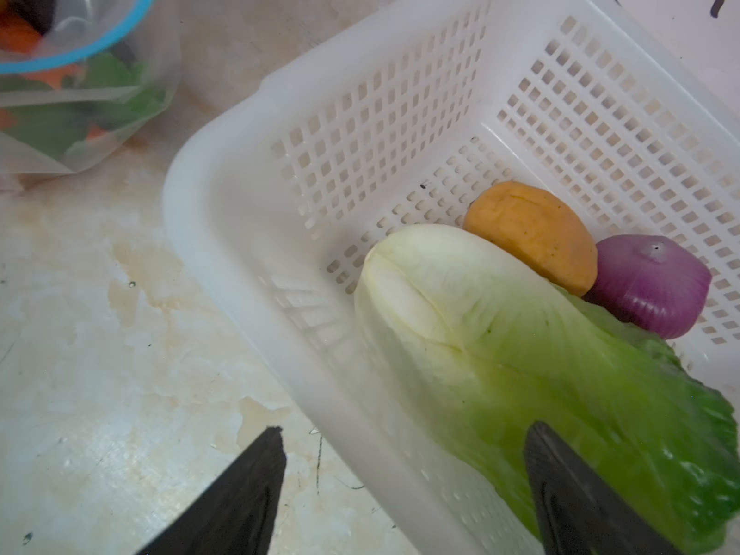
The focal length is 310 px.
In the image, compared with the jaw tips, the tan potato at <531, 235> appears higher.
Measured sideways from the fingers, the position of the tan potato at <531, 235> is 7.8 centimetres right.
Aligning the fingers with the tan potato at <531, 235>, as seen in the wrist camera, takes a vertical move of 1.8 centimetres up.
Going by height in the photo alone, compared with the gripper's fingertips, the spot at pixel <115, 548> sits lower.
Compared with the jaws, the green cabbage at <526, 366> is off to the right.
